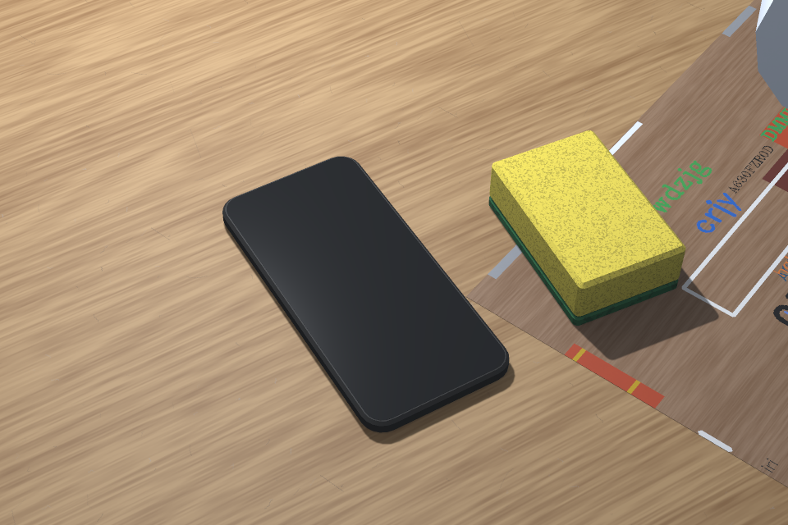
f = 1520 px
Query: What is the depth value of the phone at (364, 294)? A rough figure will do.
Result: Around 71 cm.
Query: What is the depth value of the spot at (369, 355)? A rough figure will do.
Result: Around 69 cm.
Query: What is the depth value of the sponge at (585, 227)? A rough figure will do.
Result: Around 71 cm.
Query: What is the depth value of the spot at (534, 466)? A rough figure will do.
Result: Around 66 cm.
